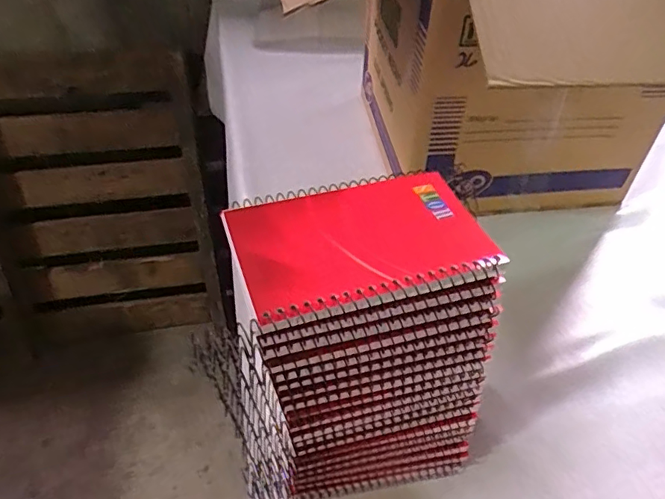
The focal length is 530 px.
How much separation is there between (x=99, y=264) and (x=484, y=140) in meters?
1.081

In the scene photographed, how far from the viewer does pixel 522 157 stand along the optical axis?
1.850ft

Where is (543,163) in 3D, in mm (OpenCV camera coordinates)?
(233, -94, 574)

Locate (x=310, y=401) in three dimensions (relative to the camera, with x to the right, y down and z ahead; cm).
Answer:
(-1.2, 8.6, 30.2)

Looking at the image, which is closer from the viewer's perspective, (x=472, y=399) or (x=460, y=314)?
(x=460, y=314)

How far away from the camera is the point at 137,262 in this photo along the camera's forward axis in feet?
4.430

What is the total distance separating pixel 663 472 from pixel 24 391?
4.347ft

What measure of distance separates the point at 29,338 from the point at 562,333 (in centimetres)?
127.0

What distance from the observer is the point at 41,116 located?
3.763 feet

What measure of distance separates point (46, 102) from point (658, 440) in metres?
1.200

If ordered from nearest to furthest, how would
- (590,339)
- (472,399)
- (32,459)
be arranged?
1. (472,399)
2. (590,339)
3. (32,459)

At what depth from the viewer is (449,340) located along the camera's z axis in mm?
294

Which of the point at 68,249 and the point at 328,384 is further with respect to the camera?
the point at 68,249

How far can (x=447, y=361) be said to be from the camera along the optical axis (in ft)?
1.018

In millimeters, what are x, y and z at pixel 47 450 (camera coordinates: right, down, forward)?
(-623, 439, 1195)

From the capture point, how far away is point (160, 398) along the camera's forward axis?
4.246ft

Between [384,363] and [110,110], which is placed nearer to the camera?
[384,363]

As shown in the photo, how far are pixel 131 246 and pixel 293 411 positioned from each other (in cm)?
112.6

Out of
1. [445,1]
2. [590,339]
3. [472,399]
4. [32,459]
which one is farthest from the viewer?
[32,459]

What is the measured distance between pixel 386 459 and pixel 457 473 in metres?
0.073

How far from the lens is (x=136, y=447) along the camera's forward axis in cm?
122.3

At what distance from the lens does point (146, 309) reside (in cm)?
139.1

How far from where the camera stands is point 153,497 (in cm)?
115.3
